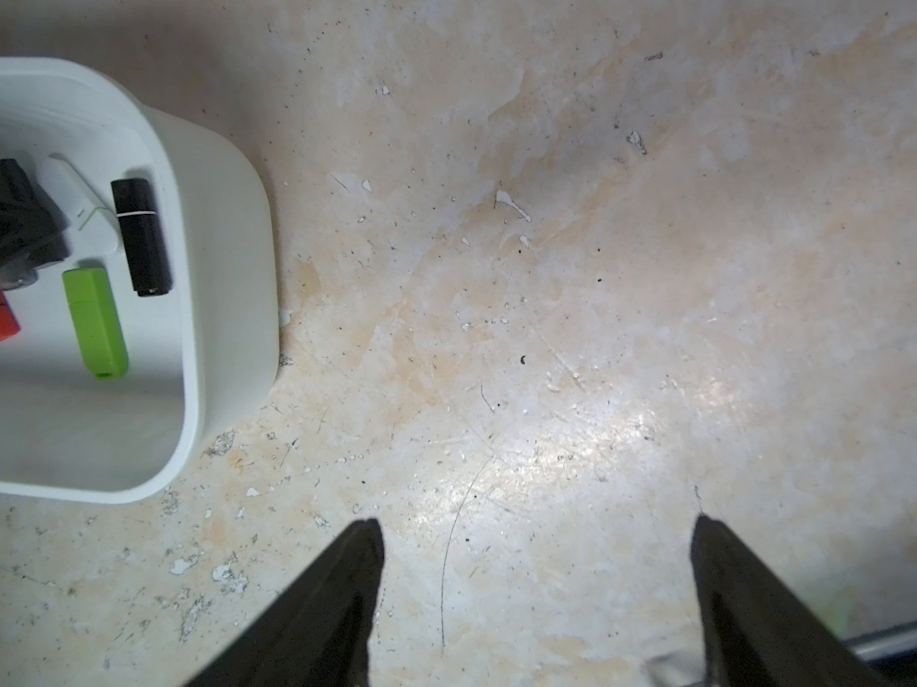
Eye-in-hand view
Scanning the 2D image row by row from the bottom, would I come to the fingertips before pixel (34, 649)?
No.
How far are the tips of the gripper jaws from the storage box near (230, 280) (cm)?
Close to 16.2 cm.
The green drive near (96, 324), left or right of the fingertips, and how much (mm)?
I'd say 233 mm to the left.
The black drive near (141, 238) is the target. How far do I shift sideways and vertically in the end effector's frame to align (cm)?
The sideways and vertical offset from the gripper's axis to the black drive near (141, 238) is 19.7 cm to the left and 2.3 cm up.
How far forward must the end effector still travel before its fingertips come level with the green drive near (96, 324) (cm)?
13.6 cm.
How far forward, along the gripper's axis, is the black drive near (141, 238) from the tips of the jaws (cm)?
About 14.4 cm, forward only.
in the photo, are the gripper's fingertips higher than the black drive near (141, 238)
No.
